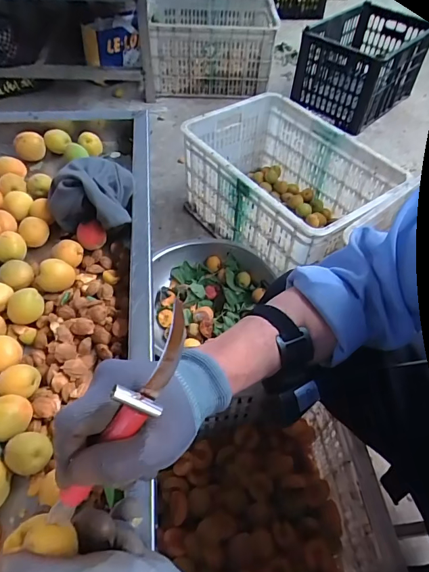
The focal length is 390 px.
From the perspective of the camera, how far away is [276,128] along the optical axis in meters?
1.20

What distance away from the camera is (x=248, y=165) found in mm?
1307

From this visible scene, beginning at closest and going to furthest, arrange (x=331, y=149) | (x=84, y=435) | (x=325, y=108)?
1. (x=84, y=435)
2. (x=331, y=149)
3. (x=325, y=108)

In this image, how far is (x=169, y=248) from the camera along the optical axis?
100.4 cm

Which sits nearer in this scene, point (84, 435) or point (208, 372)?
point (84, 435)

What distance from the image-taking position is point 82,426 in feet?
0.82

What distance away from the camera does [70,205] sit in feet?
1.83

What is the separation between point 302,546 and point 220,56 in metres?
1.56

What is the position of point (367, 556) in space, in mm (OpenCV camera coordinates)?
(209, 370, 539)

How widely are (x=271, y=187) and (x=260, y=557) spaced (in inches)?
38.12

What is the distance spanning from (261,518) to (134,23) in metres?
1.78

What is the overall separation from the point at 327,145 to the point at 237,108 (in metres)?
0.27

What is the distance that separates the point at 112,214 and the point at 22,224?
0.14 meters

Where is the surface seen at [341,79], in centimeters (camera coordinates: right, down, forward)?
(45.2, -73.6, 140.3)

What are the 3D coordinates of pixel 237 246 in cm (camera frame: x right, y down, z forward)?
(5.9, -10.3, 102.9)

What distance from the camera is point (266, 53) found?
1464 mm

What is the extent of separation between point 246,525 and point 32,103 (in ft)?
6.08

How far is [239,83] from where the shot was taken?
1558 millimetres

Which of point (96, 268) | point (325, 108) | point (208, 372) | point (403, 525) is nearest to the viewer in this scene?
point (208, 372)

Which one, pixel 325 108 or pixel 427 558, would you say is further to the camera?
pixel 325 108

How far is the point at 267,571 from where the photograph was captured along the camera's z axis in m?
0.58

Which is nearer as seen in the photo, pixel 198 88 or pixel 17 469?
pixel 17 469

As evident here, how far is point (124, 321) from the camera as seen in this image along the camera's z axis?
484 mm
